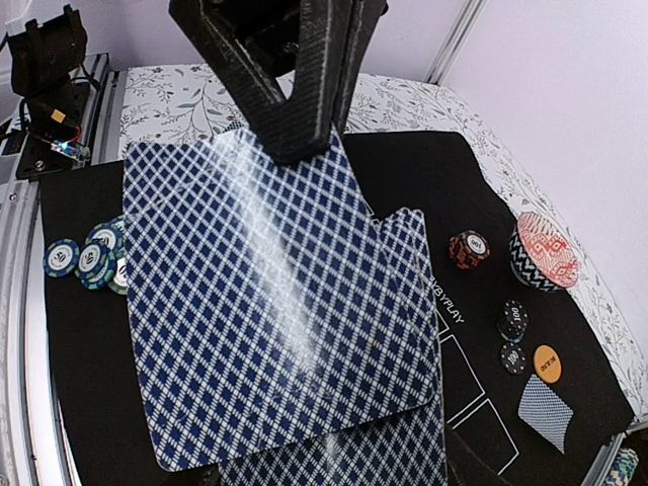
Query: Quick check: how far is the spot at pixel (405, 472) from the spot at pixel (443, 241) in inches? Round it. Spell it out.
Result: fourteen inches
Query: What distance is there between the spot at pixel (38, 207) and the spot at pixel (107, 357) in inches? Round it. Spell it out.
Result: seven inches
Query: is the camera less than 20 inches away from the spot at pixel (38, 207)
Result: yes
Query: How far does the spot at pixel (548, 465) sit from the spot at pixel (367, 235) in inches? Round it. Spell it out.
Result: fifteen inches
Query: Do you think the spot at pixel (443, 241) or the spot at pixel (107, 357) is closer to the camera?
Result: the spot at pixel (107, 357)
